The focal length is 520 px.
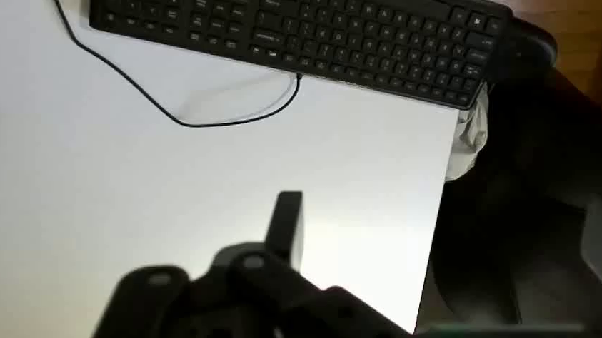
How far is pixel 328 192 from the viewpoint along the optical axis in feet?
2.387

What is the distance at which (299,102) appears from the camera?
0.638 metres

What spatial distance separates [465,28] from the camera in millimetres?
588

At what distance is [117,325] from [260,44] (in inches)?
19.87

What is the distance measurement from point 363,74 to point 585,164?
17.83 inches

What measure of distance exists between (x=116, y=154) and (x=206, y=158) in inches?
4.16

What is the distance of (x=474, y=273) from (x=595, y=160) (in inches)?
12.39

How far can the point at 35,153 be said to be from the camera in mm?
651

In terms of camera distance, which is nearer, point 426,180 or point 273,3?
point 273,3

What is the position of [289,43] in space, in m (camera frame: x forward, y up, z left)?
(0.577, 0.139, 0.012)

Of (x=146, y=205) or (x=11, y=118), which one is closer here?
(x=11, y=118)

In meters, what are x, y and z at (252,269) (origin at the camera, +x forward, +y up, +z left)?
(0.114, -0.021, 0.010)

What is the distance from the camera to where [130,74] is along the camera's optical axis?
599mm

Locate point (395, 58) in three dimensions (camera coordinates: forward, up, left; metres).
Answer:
(0.600, 0.129, -0.111)

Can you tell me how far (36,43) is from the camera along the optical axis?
57.2 centimetres

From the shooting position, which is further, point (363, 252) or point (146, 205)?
point (363, 252)

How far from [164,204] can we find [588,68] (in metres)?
1.337

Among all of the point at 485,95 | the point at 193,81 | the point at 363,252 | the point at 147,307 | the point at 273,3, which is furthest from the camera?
the point at 485,95

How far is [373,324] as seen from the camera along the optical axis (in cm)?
8.8

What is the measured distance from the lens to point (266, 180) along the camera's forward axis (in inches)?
27.71

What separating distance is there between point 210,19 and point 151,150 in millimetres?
194

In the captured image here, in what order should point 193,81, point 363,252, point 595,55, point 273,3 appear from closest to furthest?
1. point 273,3
2. point 193,81
3. point 363,252
4. point 595,55

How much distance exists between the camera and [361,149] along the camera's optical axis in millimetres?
689
